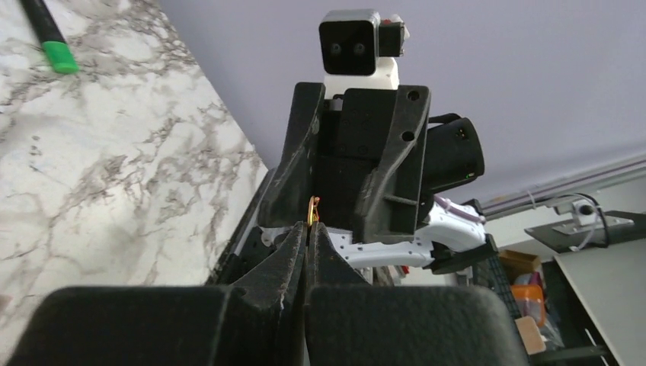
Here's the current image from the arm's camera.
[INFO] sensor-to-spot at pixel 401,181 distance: 21.3 cm
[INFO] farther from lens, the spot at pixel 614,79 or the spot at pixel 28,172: The spot at pixel 614,79
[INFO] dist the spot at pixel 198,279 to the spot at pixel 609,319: 292.5 cm
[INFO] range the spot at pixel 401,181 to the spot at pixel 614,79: 64.7 cm
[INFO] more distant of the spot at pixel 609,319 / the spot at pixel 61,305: The spot at pixel 609,319
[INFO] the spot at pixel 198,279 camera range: 48.2 cm
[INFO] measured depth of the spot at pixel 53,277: 32.1 cm
